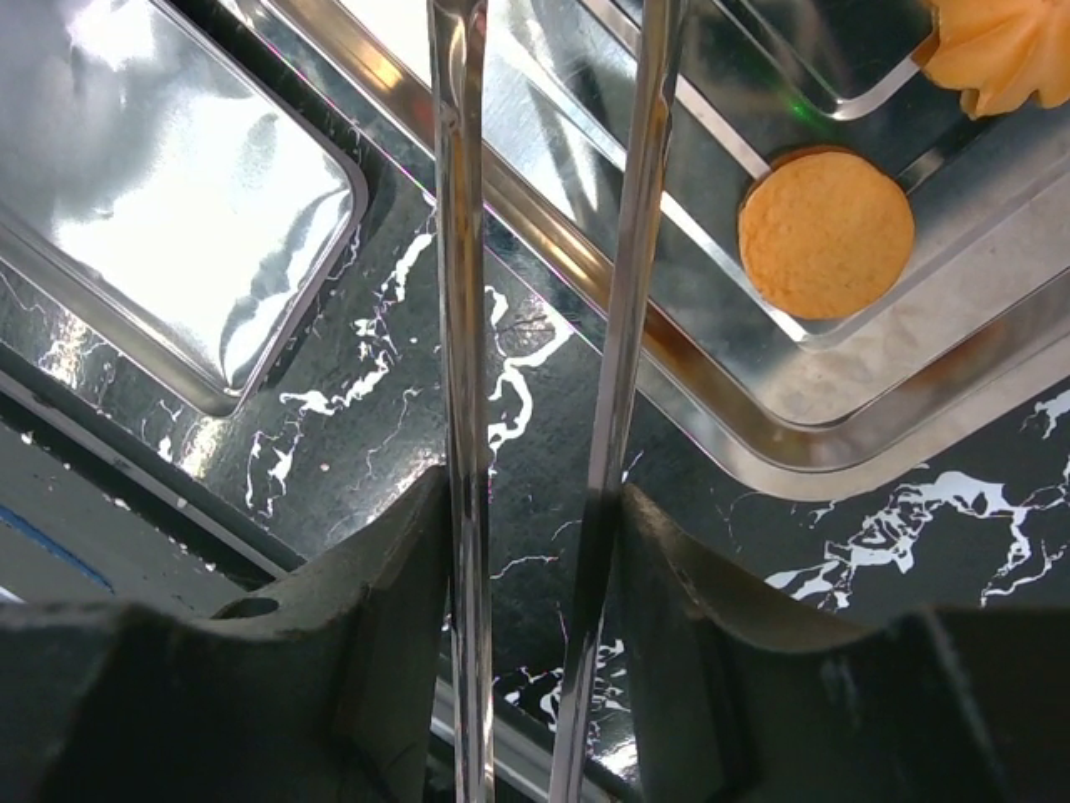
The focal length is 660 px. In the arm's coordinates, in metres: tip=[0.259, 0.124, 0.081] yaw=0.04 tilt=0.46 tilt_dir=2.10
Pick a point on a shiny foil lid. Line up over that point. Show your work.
Shiny foil lid: at (151, 184)
Where the gripper would land: (588, 368)
Error right in the image ≈ -0.148 m
Error up in the image ≈ 0.055 m
Image right, in the arm's axes = (cos(yaw), sin(yaw)) = (cos(0.04), sin(0.04)) = (0.999, 0.040)
Image up, in the arm's axes = (-sin(yaw), cos(yaw)) = (-0.040, 0.999)
Move = error right × image right + error up × image up = -0.148 × (0.999, 0.040) + 0.055 × (-0.040, 0.999) = (-0.150, 0.049) m
Target = tip + move = (0.259, 0.124) + (-0.150, 0.049) = (0.109, 0.173) m
Length of the move = √((-0.150)² + 0.049²) = 0.158 m
Lined up to begin with (within 0.02 m)? 0.158 ≥ 0.02, so no
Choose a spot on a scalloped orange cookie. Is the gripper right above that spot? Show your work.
Scalloped orange cookie: at (1000, 51)
Where the gripper would land: (588, 368)
Error right in the image ≈ 0.092 m
Error up in the image ≈ 0.089 m
Image right, in the arm's axes = (cos(yaw), sin(yaw)) = (cos(0.04), sin(0.04)) = (0.999, 0.040)
Image up, in the arm's axes = (-sin(yaw), cos(yaw)) = (-0.040, 0.999)
Move = error right × image right + error up × image up = 0.092 × (0.999, 0.040) + 0.089 × (-0.040, 0.999) = (0.088, 0.093) m
Target = tip + move = (0.259, 0.124) + (0.088, 0.093) = (0.347, 0.217) m
Length of the move = √(0.088² + 0.093²) = 0.128 m
Lined up (within 0.02 m)? 0.128 ≥ 0.02, so no
